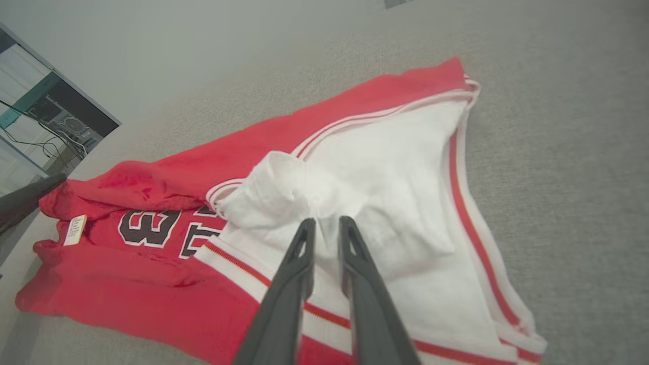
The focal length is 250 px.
What distance separates the spot at x=171, y=347 from the camera? [m]

0.152 m

In three-dimensional space, how far apart are the spot at x=319, y=90 and the spot at x=340, y=307? [m]

0.188 m

Of the spot at x=107, y=342 and the spot at x=308, y=238, which one is farther from the camera?

the spot at x=107, y=342

I want to know how far the spot at x=319, y=90 is from the camera. [m]

0.227 m

Less than 0.06 m from the camera: is that where the spot at x=506, y=220 is?

nope

How far does the camera sit from the spot at x=86, y=276? [m]

0.199 m

